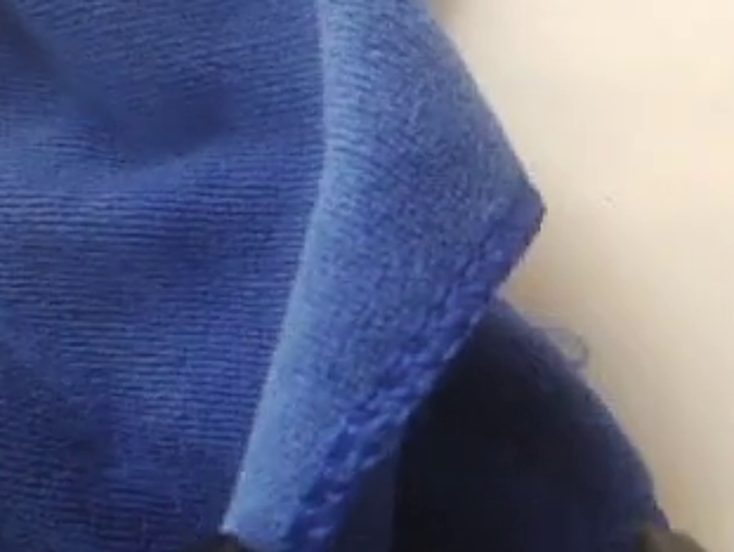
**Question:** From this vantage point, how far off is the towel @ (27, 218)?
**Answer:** 16.0 cm or so.

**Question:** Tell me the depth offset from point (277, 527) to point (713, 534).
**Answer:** Around 4.2 cm deeper.

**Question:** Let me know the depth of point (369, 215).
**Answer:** About 11.5 cm.

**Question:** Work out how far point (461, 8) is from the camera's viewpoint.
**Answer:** Close to 18.0 cm.

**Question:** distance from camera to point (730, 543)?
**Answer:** 15.1 cm from the camera.

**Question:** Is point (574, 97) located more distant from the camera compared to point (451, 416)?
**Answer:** Yes

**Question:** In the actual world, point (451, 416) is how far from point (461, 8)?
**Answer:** Just about 6.8 cm.

